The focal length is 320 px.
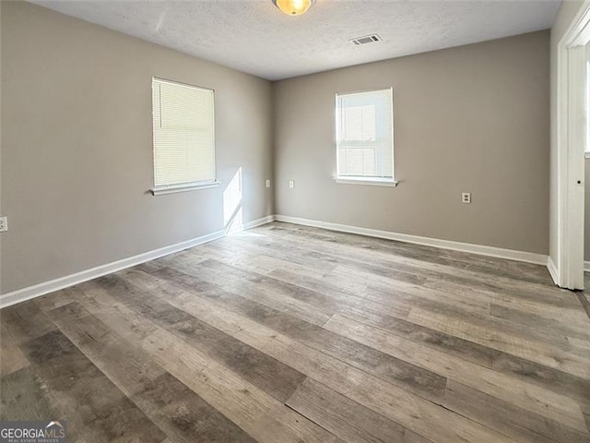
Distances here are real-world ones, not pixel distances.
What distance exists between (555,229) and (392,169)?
1980 mm

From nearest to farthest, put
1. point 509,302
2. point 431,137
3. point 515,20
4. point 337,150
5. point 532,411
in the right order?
point 532,411
point 509,302
point 515,20
point 431,137
point 337,150

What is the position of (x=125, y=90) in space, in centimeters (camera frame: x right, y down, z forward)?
(-179, -138, 334)

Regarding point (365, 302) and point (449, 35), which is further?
point (449, 35)

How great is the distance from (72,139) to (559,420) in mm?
3954

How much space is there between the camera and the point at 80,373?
177cm

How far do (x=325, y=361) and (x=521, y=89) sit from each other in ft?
11.6

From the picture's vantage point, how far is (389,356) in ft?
6.15

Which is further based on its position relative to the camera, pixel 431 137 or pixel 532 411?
pixel 431 137

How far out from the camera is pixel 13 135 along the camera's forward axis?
8.45 feet

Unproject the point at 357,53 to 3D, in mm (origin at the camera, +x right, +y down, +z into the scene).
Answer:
(782, -2103, 3967)

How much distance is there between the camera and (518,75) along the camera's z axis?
3387 mm

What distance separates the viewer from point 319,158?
5090 millimetres

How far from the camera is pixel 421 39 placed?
3459 mm

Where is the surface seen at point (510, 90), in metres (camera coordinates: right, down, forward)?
(2.35, -1.42, 3.44)

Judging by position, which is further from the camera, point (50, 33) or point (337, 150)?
point (337, 150)

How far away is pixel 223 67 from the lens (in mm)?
4453

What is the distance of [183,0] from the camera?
8.54 feet

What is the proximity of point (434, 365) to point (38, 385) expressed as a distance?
2.16m

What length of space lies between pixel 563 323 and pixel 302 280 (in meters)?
2.00

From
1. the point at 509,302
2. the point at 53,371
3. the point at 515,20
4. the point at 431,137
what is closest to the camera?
the point at 53,371

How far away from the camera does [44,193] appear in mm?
2799

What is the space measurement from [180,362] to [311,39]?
3.35m
